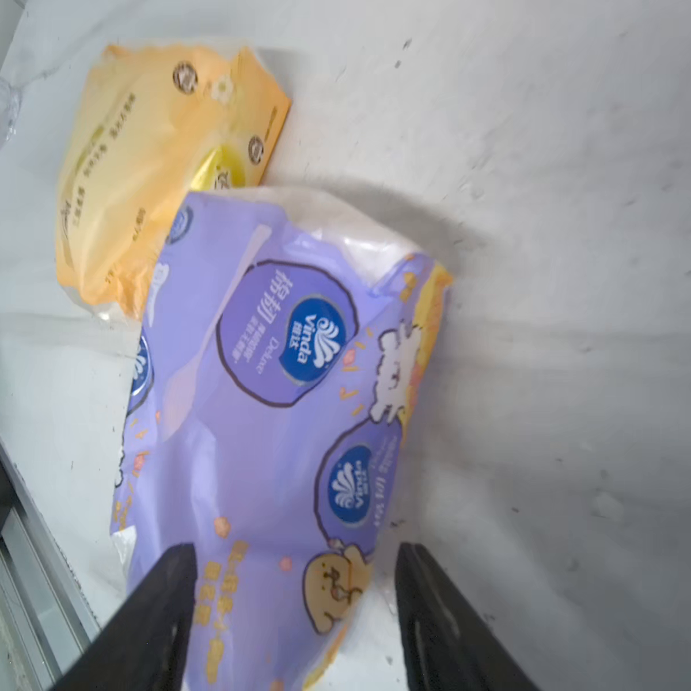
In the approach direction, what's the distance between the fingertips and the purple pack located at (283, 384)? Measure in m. About 0.035 meters.
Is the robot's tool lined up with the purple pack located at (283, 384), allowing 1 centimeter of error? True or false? False.
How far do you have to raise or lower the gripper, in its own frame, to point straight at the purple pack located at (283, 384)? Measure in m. 0.027 meters up.
